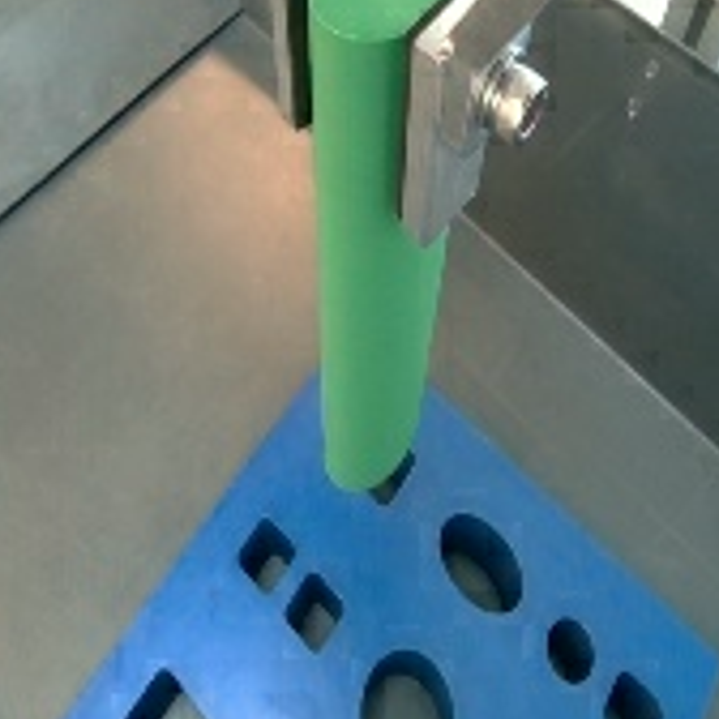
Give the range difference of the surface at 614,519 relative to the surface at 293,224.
-0.073 metres.
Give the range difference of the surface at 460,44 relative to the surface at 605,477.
-0.317 metres.
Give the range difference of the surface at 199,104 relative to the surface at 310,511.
0.168 metres.
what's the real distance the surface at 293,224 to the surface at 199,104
0.122 metres.
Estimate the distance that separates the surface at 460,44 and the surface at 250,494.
0.281 metres.
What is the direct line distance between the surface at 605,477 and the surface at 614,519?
0.020 metres.
